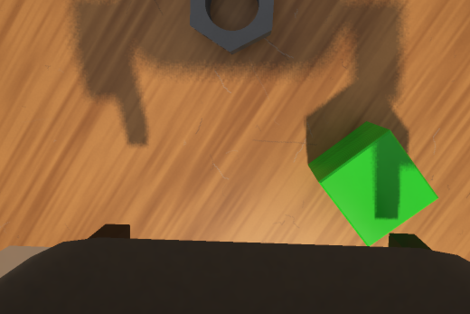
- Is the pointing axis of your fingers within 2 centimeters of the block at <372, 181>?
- no
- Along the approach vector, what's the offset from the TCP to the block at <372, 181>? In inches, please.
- The block at <372, 181>: 0.4 inches.
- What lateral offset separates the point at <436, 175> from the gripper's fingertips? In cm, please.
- Best guess: 8.0 centimeters to the right.
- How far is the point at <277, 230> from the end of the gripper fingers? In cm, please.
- The point at <277, 230> is 4.7 centimeters away.
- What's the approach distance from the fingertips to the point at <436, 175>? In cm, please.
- 4.5 centimeters or so.
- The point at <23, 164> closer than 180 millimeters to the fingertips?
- yes
